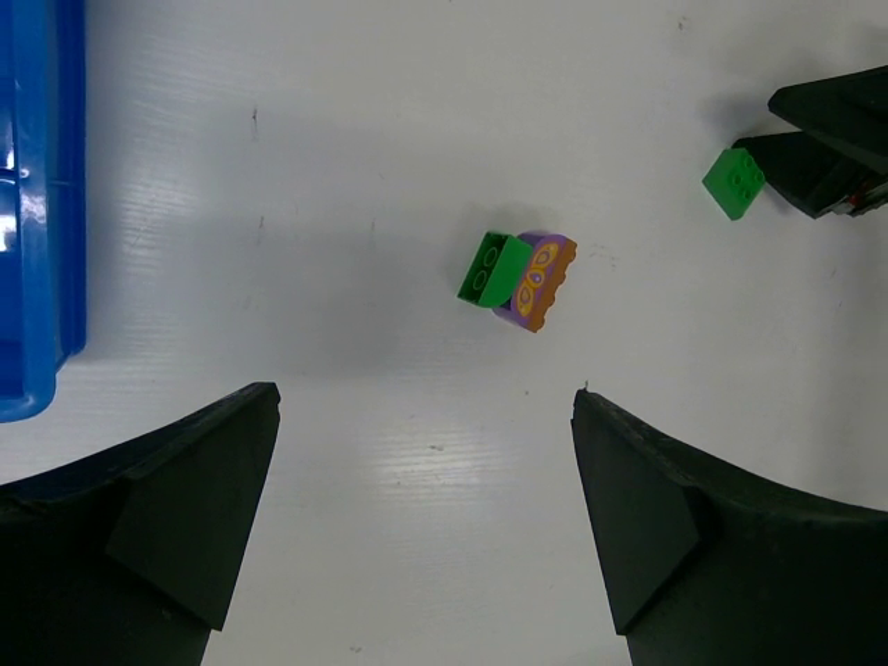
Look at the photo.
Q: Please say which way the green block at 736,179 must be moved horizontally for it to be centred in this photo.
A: left
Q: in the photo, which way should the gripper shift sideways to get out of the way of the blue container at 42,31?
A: right
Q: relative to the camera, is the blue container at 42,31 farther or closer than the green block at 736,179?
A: closer
